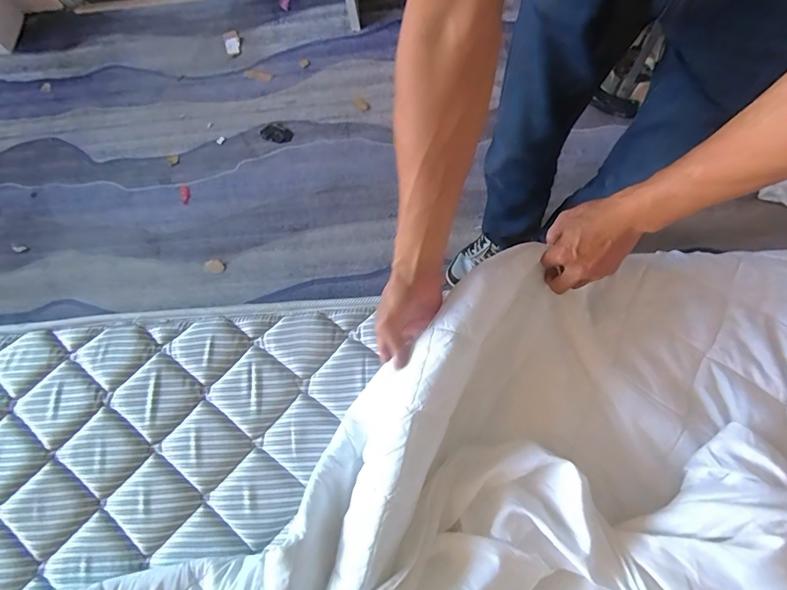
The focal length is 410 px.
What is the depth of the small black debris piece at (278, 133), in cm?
145.0
